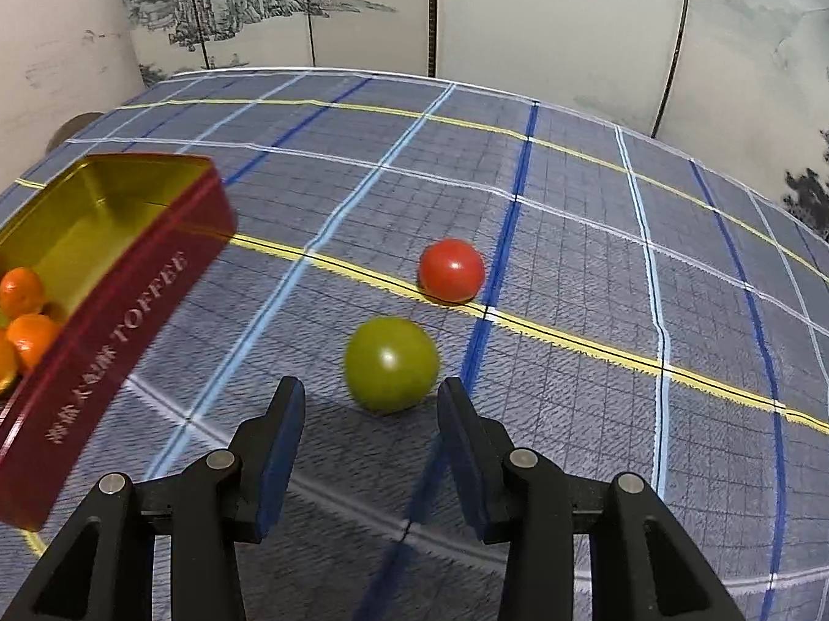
Do you know how wide the red tomato at [450, 270] is?
Answer: My estimate is 3.3cm.
Before I do anything, I need to know how wide the loose green tomato at [391, 364] is.
Answer: About 3.7cm.
How far does the red tomato at [450, 270] lie from the point of view of this shot?
Answer: That's 17.0cm.
What's the camera's distance to the loose green tomato at [391, 364]?
Answer: Its depth is about 13.1cm.
